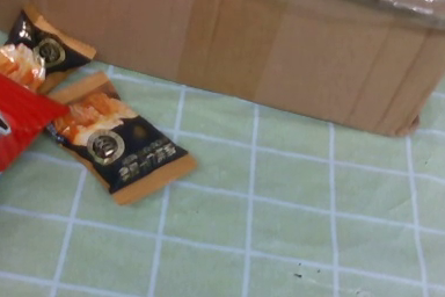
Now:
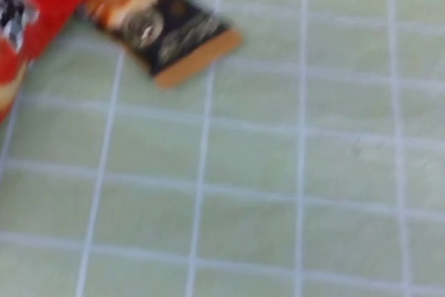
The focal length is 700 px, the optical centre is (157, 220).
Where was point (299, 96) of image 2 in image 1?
[247, 221]
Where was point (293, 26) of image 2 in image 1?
[244, 156]
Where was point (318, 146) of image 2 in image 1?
[262, 269]
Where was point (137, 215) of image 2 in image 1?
out of view
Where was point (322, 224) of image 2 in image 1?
out of view
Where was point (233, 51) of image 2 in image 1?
[188, 175]
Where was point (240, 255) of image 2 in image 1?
out of view
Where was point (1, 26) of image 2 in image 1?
out of view
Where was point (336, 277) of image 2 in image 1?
out of view
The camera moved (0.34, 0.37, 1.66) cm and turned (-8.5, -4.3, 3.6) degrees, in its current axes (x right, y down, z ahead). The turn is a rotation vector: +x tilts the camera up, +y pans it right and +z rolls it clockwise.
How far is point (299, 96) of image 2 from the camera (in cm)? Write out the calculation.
In image 1: (247, 221)
Lens distortion: small
Without the rotation = (247, 221) rotated by (8.5, 4.3, -3.6) degrees = (299, 108)
Disparity in y = 108 - 96 = 12 px
Pixels from centre = 108 - 220 = -112 px
Depth = (focal length · move down - pixels from centre · move ahead) / disparity = (700 · 0.37 - (-112) · 1.66) / 12 = (259 - (-185.92)) / 12 = 444.92 / 12 = 37.1 cm
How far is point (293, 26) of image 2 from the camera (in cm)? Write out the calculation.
In image 1: (244, 156)
Lens distortion: small
Without the rotation = (244, 156) rotated by (8.5, 4.3, -3.6) degrees = (293, 40)
Disparity in y = 40 - 26 = 14 px
Pixels from centre = 40 - 220 = -180 px
Depth = (focal length · move down - pixels from centre · move ahead) / disparity = (700 · 0.37 - (-180) · 1.66) / 14 = (259 - (-298.8)) / 14 = 557.8 / 14 = 39.8 cm
